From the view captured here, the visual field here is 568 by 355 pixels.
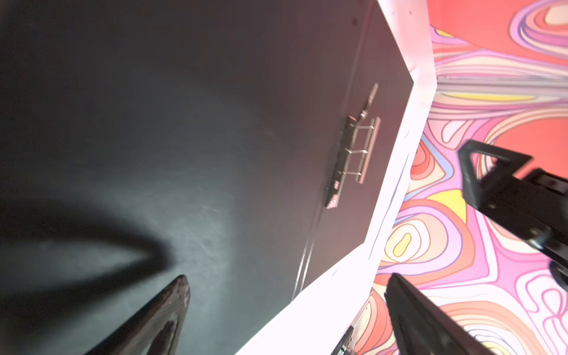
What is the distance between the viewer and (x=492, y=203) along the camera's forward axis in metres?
0.23

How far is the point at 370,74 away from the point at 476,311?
30.79 inches

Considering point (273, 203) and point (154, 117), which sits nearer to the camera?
point (154, 117)

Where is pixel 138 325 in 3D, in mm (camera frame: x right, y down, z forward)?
(-49, 46, 65)

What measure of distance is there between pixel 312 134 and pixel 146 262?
0.437 feet

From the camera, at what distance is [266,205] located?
0.14 metres

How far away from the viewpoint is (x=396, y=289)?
0.09 metres

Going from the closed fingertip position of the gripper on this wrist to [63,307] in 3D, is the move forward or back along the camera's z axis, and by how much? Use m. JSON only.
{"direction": "back", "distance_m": 0.017}

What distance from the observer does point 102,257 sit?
0.268 feet

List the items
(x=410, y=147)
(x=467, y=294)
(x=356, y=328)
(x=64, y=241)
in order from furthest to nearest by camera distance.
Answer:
(x=356, y=328) > (x=467, y=294) > (x=410, y=147) > (x=64, y=241)

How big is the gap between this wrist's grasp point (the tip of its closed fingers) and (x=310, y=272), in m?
0.17

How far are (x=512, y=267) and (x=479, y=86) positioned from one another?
1.621 ft

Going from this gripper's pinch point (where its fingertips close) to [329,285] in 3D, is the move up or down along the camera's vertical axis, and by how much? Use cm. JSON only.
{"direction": "down", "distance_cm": 12.6}

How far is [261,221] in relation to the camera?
0.14 metres

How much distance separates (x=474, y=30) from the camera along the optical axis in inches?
16.28

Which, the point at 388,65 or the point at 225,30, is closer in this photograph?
the point at 225,30

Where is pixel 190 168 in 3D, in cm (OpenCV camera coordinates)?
(-4.7, -0.3, 9.8)

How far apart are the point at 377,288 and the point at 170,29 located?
0.93 metres

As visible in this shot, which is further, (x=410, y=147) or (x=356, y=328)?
(x=356, y=328)

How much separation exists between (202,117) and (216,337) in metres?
0.15

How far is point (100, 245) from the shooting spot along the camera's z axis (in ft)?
0.26

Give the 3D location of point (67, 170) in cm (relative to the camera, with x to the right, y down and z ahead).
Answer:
(-7.4, -0.1, 6.7)

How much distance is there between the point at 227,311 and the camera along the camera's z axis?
5.87 inches

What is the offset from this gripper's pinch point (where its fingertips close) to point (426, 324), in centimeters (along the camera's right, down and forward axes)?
(4.9, -0.3, -2.6)

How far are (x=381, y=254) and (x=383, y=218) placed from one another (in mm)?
223

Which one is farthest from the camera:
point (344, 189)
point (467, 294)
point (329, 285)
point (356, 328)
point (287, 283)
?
point (356, 328)

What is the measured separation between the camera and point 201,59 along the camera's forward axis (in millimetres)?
87
